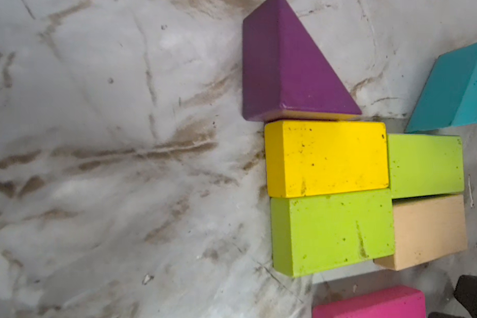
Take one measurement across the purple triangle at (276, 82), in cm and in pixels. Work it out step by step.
Real size ≈ 3.7 cm
Endpoints: (242, 105), (321, 52)
Apparent size = sqrt((321 - 242)^2 + (105 - 52)^2) = 95 px
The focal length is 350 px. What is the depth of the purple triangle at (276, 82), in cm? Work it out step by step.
Depth = focal length * real size / apparent size = 350 * 3.7 / 95 = 13.6 cm
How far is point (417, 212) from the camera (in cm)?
17.6
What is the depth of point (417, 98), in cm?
20.4
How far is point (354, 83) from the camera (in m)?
0.181
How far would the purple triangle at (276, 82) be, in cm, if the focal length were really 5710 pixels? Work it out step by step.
Depth = focal length * real size / apparent size = 5710 * 3.7 / 95 = 222.4 cm
